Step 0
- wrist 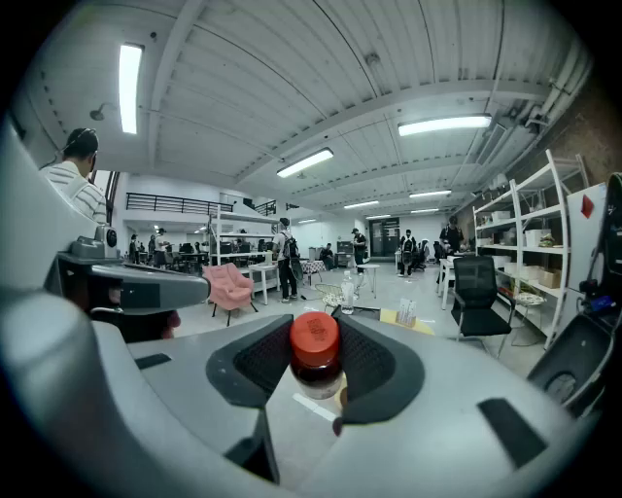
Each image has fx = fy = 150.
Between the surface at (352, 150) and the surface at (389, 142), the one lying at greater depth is the surface at (352, 150).
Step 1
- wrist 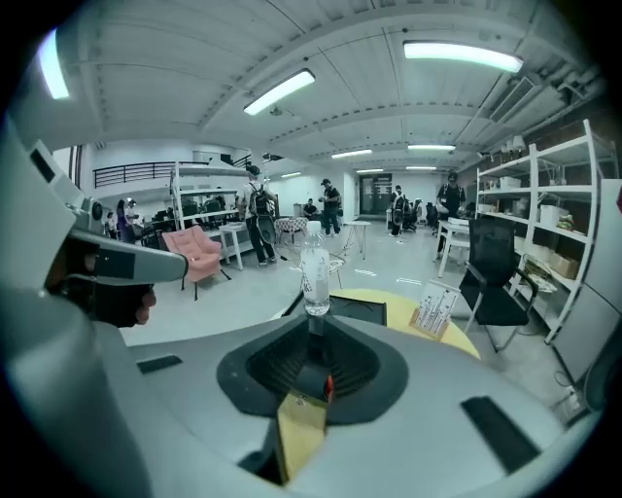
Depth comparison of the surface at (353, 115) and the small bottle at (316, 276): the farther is the surface at (353, 115).
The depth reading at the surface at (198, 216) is 7 ft.
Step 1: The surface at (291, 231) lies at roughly 12 ft from the camera.
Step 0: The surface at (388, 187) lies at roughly 14 ft from the camera.
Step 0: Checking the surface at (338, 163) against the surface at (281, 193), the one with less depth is the surface at (338, 163).
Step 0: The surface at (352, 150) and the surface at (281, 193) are 9 ft apart.
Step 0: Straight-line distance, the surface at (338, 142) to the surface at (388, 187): 9 ft.
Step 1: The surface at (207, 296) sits 5 ft from the camera.
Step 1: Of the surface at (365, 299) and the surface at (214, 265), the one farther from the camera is the surface at (214, 265).
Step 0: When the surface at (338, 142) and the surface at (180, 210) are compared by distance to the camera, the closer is the surface at (338, 142).
